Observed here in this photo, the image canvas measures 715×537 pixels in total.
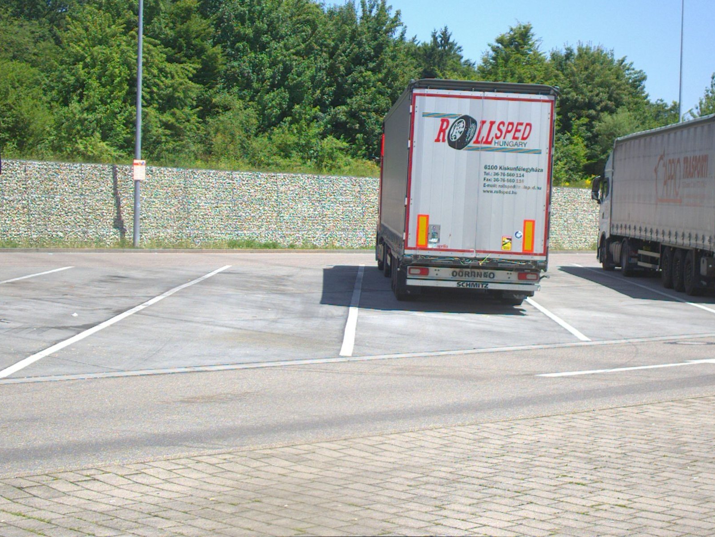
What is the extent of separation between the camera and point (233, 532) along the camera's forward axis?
7.13m

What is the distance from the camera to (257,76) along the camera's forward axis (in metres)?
56.4

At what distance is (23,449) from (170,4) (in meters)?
46.1

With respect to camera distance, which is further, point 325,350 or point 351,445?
point 325,350

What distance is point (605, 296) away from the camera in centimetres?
3298

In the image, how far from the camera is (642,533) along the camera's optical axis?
24.3ft

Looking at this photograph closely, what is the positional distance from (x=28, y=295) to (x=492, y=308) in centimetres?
831

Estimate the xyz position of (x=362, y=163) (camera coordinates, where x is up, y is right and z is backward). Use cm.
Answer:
(396, 19, -5829)

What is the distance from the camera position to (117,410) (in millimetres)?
12968

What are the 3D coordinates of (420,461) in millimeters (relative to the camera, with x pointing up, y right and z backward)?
(-1169, 385, -9341)

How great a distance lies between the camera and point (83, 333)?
67.0 ft

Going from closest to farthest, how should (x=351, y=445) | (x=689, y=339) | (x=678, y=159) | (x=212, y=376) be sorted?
1. (x=351, y=445)
2. (x=212, y=376)
3. (x=689, y=339)
4. (x=678, y=159)

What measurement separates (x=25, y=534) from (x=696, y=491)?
12.3ft

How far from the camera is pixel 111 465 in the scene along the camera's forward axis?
9.84 metres

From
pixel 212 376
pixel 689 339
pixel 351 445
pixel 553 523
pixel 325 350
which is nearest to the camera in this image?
pixel 553 523

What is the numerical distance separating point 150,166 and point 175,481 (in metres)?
40.1

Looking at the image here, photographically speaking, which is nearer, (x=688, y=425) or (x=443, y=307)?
(x=688, y=425)

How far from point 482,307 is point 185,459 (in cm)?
1841

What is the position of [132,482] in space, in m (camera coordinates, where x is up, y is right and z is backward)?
(-1.14, -1.21, -8.28)

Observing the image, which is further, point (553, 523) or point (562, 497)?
point (562, 497)

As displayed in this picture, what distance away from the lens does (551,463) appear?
9.44 meters

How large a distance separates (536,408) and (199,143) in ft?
137

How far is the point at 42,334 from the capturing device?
20.1 m
